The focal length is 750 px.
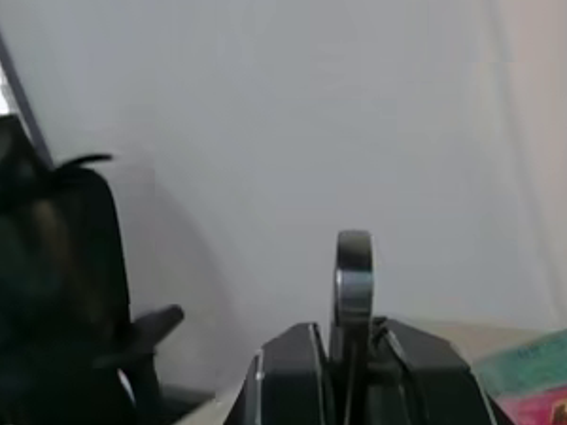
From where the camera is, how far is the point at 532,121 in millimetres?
883

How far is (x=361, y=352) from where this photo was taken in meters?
0.081

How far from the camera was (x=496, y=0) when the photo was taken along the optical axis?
0.864m

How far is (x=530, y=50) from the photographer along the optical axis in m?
0.859

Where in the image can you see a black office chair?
[42,303]

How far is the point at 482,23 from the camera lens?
0.882m

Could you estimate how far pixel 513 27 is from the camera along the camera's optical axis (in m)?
0.862

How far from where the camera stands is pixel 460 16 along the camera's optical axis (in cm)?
89.4

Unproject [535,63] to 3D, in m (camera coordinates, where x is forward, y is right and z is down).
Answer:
(0.859, 0.284, -0.167)

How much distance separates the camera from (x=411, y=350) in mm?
84
